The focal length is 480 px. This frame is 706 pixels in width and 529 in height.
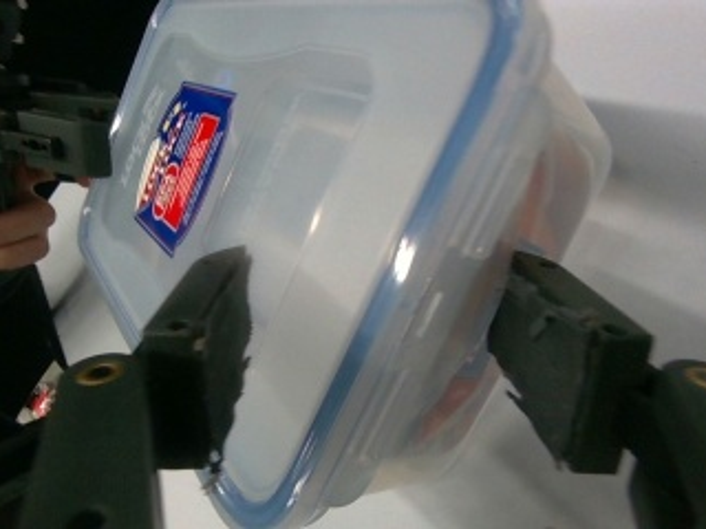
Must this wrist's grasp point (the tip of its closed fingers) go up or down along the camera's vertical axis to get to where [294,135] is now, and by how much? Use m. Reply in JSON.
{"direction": "up", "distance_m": 0.042}

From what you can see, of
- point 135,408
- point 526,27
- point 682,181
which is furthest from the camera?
point 682,181

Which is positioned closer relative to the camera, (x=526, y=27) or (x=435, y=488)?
(x=526, y=27)

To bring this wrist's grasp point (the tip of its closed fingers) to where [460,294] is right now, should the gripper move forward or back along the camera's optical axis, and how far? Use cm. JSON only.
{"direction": "back", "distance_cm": 2.5}

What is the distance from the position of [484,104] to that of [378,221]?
26 mm

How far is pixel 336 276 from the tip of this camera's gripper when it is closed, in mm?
24

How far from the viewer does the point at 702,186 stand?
0.140 metres

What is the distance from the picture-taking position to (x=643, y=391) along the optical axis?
7.3cm

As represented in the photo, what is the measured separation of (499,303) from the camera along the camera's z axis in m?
0.098

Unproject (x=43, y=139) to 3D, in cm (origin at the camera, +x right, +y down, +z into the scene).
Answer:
(-13.1, -5.3, 19.3)

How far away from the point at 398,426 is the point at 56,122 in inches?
7.41

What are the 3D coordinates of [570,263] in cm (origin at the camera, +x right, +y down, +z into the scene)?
(6.7, 0.0, 15.3)

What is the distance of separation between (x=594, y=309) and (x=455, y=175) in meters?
0.031

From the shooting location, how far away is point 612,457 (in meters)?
0.077

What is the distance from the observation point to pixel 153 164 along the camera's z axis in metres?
0.186

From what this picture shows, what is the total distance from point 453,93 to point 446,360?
49 mm

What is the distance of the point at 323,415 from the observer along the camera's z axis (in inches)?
3.26

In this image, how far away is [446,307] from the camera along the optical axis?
8.7cm

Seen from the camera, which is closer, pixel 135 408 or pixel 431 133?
pixel 135 408

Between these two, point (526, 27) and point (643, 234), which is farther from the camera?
point (643, 234)

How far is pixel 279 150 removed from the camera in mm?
127

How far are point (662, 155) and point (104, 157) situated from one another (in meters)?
0.206

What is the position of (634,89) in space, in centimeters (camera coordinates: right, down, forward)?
(9.3, -5.8, 16.4)

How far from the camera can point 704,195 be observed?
13.9cm

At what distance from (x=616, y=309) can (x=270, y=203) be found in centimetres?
7.9

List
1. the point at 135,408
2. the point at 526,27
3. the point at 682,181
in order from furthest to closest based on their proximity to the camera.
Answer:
1. the point at 682,181
2. the point at 526,27
3. the point at 135,408

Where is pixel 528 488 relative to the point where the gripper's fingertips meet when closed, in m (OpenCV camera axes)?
(0.046, 0.053, 0.021)
